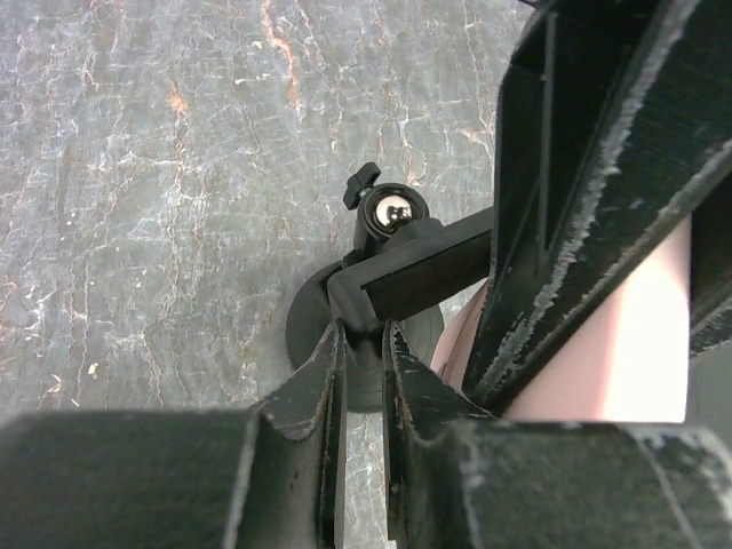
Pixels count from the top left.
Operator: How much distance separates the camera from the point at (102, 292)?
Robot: The distance between the camera and the point at (102, 292) comes out to 0.322 m.
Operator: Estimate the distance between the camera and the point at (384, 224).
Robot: From where the picture was taken, the point at (384, 224) is about 0.179 m away.
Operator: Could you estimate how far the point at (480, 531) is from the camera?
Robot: Measured from the camera, the point at (480, 531) is 0.033 m away.
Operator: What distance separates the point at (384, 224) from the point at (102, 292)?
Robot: The distance from the point at (384, 224) to the point at (102, 292) is 0.248 m.
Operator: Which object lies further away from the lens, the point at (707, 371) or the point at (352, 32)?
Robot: Between the point at (707, 371) and the point at (352, 32), the more distant from the lens is the point at (352, 32).
